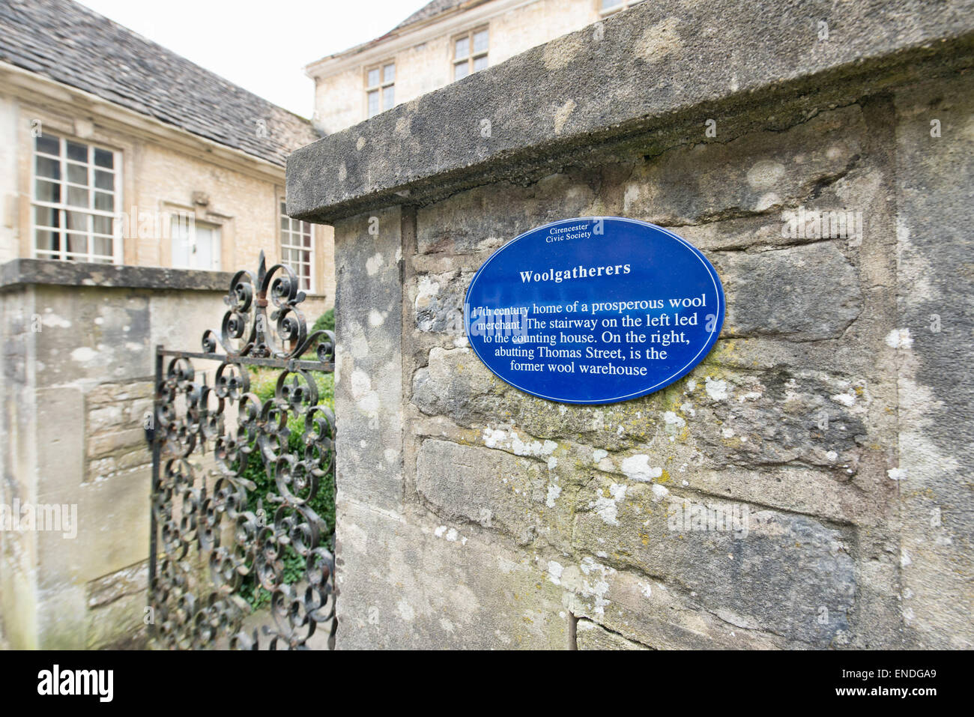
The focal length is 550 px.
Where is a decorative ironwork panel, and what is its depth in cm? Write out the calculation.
Location: (222, 483)
Endpoints: (234, 647), (260, 255)
Size in pixels = √((260 − 234)² + (647 − 255)²) = 393 px
Real size ≈ 135.5 cm
Depth = focal length × real size ÷ size in pixels = 550 × 135.5 ÷ 393 = 189.6 cm
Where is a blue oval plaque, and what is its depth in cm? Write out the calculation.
Location: (594, 310)
Endpoints: (466, 318), (723, 302)
Size in pixels = √((723 − 466)² + (318 − 302)²) = 257 px
Real size ≈ 49.1 cm
Depth = focal length × real size ÷ size in pixels = 550 × 49.1 ÷ 257 = 105.1 cm
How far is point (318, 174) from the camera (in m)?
1.39
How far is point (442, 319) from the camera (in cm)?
126.8
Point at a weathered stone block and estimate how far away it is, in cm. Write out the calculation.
Location: (727, 558)
Endpoints: (581, 508), (851, 601)
Size in pixels = √((851 − 581)² + (601 − 508)²) = 286 px
Real size ≈ 49.7 cm
Depth = focal length × real size ÷ size in pixels = 550 × 49.7 ÷ 286 = 95.6 cm
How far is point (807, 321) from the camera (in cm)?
90.0
